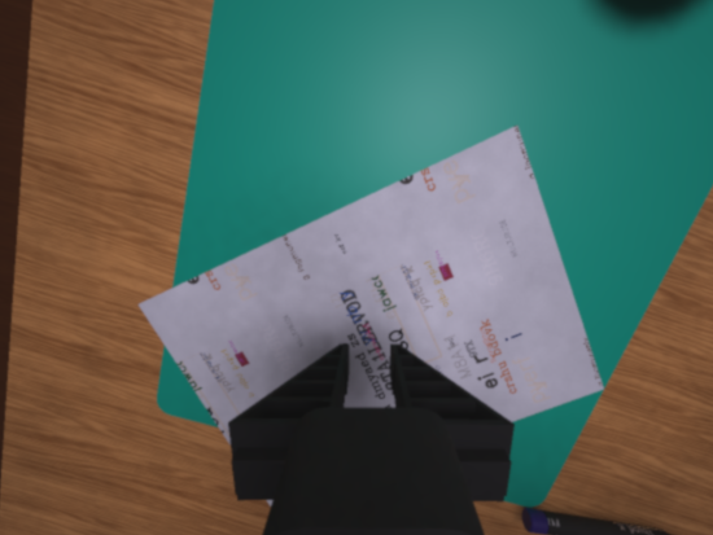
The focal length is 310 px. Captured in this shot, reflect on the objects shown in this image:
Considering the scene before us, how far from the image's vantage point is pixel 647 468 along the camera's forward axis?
0.810ft

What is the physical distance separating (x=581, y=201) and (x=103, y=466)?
440 mm

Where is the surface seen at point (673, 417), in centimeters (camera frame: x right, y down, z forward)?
(25.3, 11.9, 23.5)

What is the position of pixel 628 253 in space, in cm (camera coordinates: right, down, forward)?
(19.0, -1.1, 20.7)

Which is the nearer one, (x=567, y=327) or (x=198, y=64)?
(x=198, y=64)

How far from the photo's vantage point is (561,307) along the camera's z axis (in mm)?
218

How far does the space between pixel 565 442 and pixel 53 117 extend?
0.446 metres

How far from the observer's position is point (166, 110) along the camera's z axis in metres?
0.206

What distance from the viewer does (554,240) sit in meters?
0.208

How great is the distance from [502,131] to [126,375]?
33.5 cm

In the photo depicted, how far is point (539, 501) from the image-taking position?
25.9 cm

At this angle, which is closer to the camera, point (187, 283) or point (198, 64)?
point (198, 64)

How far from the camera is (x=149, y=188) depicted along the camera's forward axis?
0.218 metres

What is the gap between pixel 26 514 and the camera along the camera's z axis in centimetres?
29.5

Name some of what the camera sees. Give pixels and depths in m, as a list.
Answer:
- marker [602,531]: 0.246 m

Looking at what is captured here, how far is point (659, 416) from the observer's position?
0.235 metres

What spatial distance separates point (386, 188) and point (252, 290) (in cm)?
12.3
